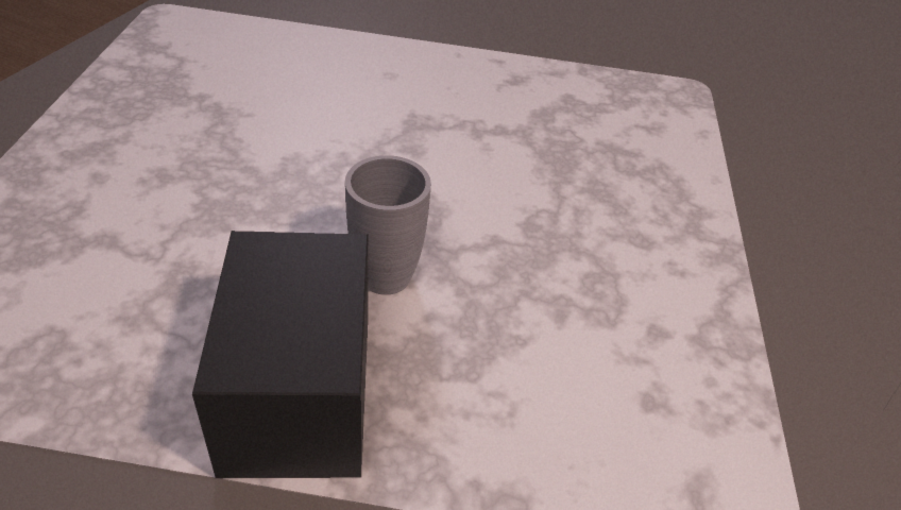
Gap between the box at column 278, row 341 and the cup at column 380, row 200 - 0.015 metres
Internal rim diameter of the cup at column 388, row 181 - 0.041 metres
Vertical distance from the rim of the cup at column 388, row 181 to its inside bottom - 0.067 metres
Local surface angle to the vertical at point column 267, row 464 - 0 degrees
